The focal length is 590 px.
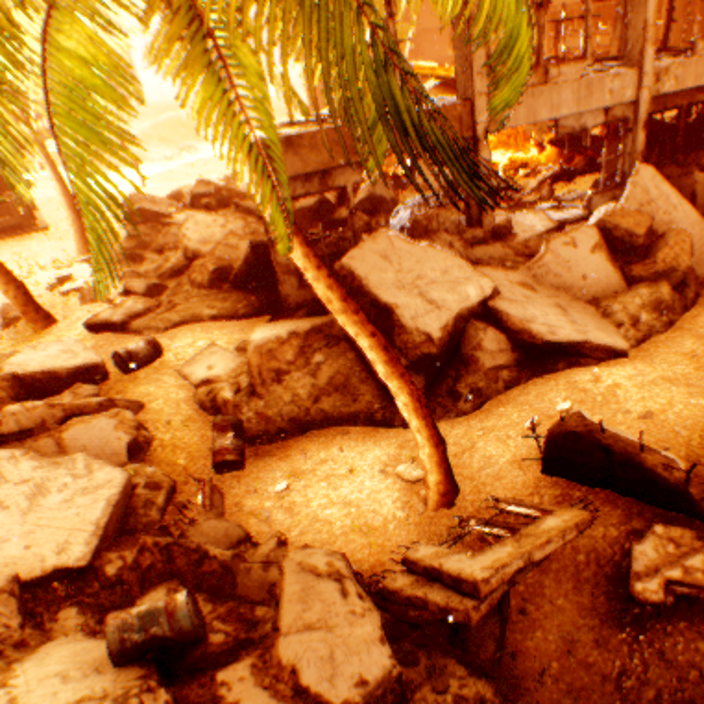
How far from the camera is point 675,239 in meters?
12.0

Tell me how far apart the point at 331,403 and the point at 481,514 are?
3.89 metres

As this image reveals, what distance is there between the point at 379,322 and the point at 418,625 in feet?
19.5

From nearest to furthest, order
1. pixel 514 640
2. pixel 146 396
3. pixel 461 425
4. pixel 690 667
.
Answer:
pixel 690 667
pixel 514 640
pixel 461 425
pixel 146 396

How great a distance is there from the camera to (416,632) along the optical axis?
5965 millimetres

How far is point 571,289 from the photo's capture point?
12089 mm

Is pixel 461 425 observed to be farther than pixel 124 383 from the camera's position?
No

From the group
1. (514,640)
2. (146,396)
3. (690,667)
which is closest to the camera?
(690,667)

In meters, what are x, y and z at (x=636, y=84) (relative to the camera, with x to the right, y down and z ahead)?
(6.95, -6.41, 14.46)

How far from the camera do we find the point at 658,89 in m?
14.8

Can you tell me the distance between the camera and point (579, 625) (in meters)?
6.09

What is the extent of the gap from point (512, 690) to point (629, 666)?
1.26 meters

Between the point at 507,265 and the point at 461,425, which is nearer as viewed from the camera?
the point at 461,425

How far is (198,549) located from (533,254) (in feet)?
31.7

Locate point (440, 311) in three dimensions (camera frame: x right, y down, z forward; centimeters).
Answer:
(157, -65, 1023)

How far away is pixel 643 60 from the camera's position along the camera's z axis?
561 inches

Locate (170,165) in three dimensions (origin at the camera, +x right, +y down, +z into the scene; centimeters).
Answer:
(-1692, -1750, 6400)

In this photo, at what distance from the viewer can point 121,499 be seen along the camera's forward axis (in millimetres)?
9054

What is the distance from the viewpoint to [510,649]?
610 centimetres

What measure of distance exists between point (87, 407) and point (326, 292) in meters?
6.13

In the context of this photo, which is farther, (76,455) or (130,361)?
(130,361)

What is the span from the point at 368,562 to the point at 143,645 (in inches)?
114

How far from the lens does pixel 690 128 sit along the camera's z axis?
60.8 ft
